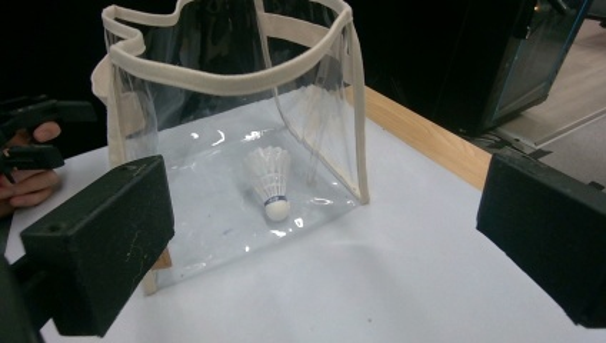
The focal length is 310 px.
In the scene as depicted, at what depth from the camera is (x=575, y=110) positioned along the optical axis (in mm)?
1711

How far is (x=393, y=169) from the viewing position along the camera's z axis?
1.313 feet

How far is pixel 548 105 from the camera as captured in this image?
1.776 metres

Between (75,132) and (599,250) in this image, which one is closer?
(599,250)

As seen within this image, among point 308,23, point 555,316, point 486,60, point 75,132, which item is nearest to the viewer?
point 555,316

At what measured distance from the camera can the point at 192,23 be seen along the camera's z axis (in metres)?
0.371

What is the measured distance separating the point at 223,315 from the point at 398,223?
0.639 ft

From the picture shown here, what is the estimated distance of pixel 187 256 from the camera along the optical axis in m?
0.319

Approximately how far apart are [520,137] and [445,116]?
43.6 cm

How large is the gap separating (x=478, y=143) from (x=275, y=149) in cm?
144.7

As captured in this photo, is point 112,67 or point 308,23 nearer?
point 112,67

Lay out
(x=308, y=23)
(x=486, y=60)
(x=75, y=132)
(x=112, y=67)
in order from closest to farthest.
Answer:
1. (x=112, y=67)
2. (x=308, y=23)
3. (x=75, y=132)
4. (x=486, y=60)

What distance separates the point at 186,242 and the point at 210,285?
6.5cm

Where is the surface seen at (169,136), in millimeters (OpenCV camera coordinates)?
(-205, -54, 478)

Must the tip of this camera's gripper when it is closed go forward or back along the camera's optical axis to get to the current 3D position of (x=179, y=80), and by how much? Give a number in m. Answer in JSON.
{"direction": "forward", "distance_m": 0.047}

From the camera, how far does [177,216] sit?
367mm

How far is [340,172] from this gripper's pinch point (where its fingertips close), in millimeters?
289

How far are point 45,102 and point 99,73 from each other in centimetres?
16.5

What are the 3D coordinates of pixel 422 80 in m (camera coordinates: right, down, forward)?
(0.557, -0.421, 1.440)

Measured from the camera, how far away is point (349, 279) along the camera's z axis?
0.287m

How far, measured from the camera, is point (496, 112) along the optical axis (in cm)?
152.9

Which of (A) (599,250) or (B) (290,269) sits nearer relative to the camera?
(A) (599,250)

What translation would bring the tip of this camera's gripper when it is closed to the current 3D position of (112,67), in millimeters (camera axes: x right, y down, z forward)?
(-126, -70, 77)

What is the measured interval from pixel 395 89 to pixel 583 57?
1.691m

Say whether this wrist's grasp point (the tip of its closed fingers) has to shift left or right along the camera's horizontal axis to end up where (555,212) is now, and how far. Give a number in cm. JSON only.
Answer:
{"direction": "right", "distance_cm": 4.8}

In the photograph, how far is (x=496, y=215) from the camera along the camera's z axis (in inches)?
3.35

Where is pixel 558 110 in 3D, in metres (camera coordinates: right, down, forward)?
(1.431, -0.339, 1.725)
